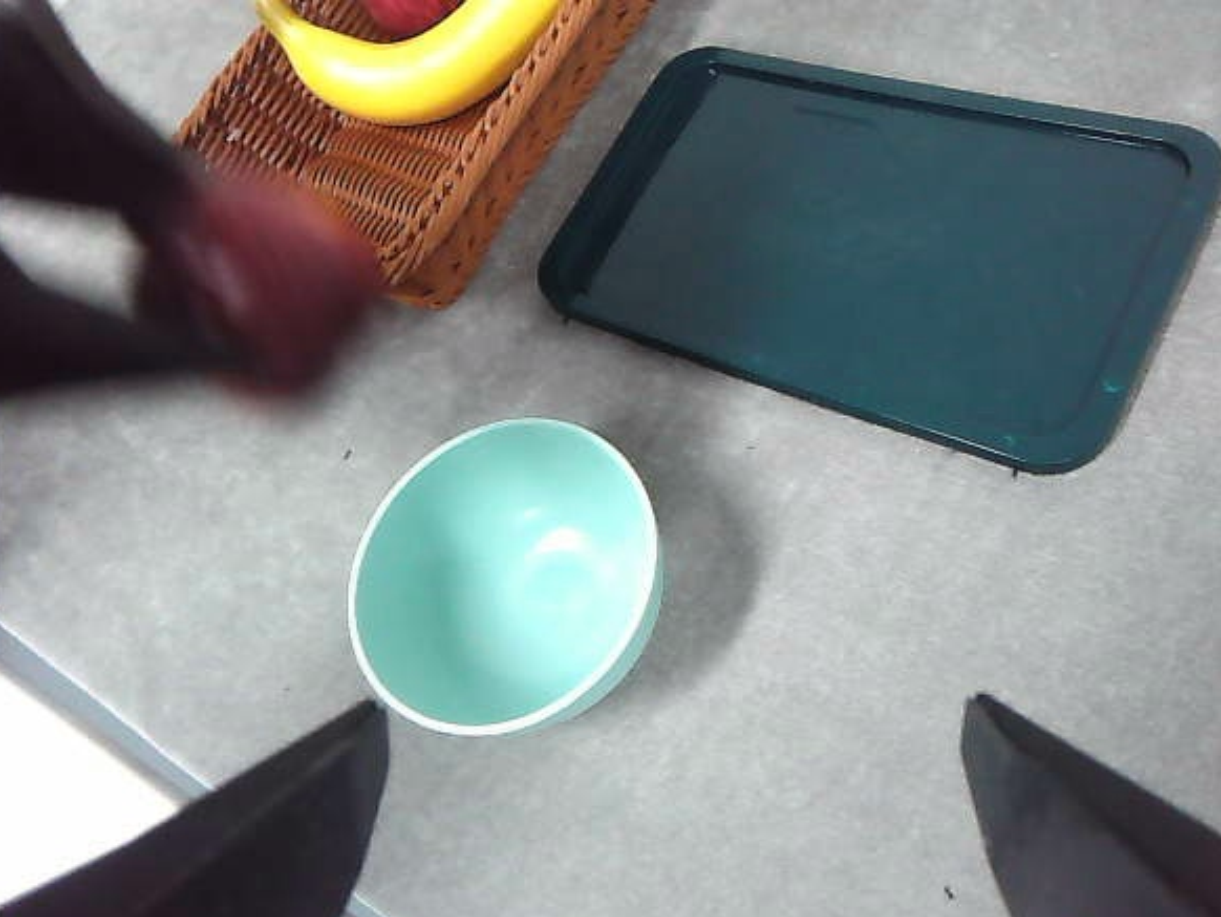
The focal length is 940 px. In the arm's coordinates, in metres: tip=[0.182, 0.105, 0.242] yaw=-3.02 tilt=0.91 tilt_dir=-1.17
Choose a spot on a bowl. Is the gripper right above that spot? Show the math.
Bowl: at (510, 578)
Spot straight below the gripper: (897, 901)
Gap right in the picture ≈ -0.143 m
Gap up in the picture ≈ 0.124 m
Picture right, in the arm's axes = (cos(yaw), sin(yaw)) = (cos(-3.02), sin(-3.02)) = (-0.993, -0.121)
Picture up, in the arm's axes = (-sin(yaw), cos(yaw)) = (0.121, -0.993)
Move = gap right * picture right + gap up * picture up = -0.143 * (-0.993, -0.121) + 0.124 * (0.121, -0.993) = (0.157, -0.106) m
New position = tip + move = (0.182, 0.105) + (0.157, -0.106) = (0.339, -0.001) m
Distance to move = sqrt(0.157^2 + (-0.106)^2) = 0.189 m
Lined up (within 0.02 m)? 0.189 >= 0.02, so no
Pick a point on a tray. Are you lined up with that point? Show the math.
Tray: at (888, 252)
Spot straight below the gripper: (897, 901)
Gap right in the picture ≈ 0.024 m
Gap up in the picture ≈ 0.255 m
Picture right, in the arm's axes = (cos(yaw), sin(yaw)) = (cos(-3.02), sin(-3.02)) = (-0.993, -0.121)
Picture up, in the arm's axes = (-sin(yaw), cos(yaw)) = (0.121, -0.993)
Move = gap right * picture right + gap up * picture up = 0.024 * (-0.993, -0.121) + 0.255 * (0.121, -0.993) = (0.007, -0.256) m
New position = tip + move = (0.182, 0.105) + (0.007, -0.256) = (0.189, -0.151) m
Distance to move = sqrt(0.007^2 + (-0.256)^2) = 0.256 m
Lined up (within 0.02 m)? 0.256 >= 0.02, so no
